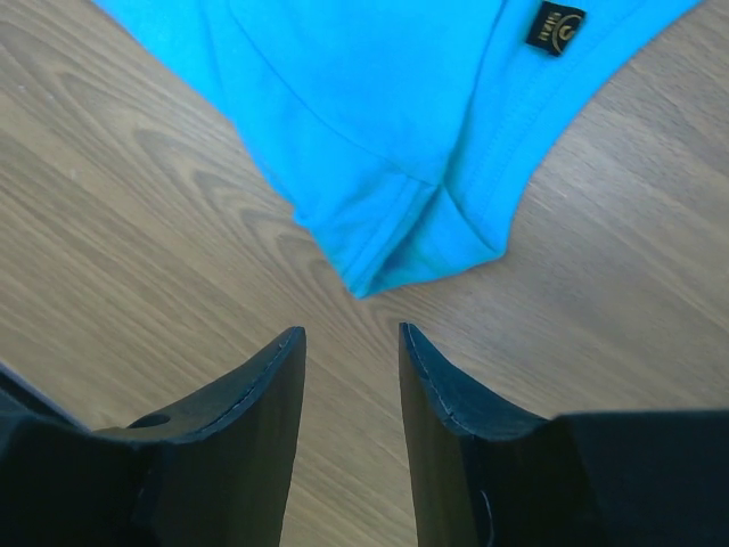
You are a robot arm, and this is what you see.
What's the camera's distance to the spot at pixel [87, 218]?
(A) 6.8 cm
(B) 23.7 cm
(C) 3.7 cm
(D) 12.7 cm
B
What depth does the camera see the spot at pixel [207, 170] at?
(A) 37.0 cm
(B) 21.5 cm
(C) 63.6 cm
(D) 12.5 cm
B
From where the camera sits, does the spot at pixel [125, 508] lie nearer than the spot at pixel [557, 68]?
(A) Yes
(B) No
A
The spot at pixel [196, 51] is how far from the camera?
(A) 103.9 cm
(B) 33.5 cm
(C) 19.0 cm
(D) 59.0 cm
C
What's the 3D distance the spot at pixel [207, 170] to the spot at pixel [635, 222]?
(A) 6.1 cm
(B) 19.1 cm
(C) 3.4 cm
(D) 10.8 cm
B
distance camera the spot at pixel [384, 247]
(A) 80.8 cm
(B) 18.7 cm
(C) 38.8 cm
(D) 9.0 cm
B
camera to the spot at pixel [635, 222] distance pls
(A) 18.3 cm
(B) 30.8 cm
A
